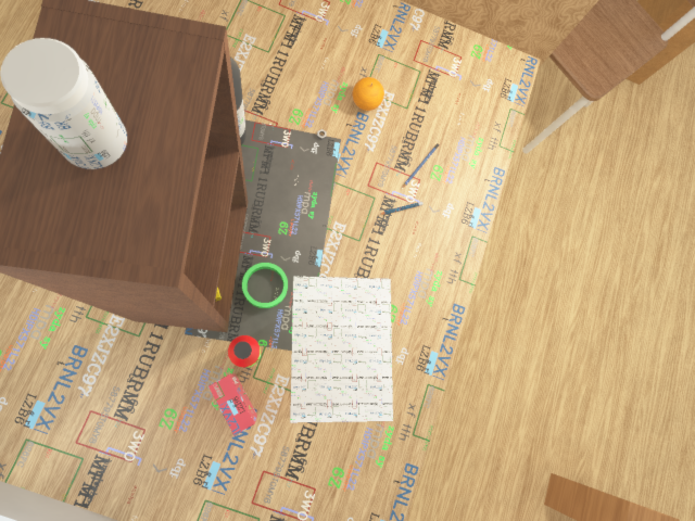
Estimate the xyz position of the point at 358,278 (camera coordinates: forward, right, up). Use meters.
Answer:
(1.095, 0.025, -0.039)

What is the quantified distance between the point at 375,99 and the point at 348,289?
1.401 ft

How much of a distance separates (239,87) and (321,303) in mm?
455

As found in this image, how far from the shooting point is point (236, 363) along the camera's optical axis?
2.960 feet

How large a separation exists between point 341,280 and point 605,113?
174.9 centimetres

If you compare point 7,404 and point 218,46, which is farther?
point 7,404

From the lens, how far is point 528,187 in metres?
2.087

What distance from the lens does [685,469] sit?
76.13 inches

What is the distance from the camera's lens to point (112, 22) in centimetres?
51.7

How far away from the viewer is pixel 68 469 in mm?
938

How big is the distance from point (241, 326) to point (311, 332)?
14.3 cm

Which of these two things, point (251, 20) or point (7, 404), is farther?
point (251, 20)

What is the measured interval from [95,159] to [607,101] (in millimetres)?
2328

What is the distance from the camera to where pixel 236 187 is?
0.962 m

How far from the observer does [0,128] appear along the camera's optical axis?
1.049 metres

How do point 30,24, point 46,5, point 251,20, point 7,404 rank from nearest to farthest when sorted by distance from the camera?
point 46,5 < point 7,404 < point 251,20 < point 30,24

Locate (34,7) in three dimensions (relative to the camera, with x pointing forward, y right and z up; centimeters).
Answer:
(193.2, -119.3, 96.5)

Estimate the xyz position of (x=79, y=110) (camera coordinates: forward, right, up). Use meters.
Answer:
(0.391, -0.206, 0.116)

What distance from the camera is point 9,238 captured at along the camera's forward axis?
459 mm

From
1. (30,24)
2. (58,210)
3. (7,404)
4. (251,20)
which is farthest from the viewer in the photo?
(30,24)

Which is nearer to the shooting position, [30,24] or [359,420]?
[359,420]

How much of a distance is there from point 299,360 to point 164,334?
27.4 centimetres

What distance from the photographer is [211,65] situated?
52.4 centimetres
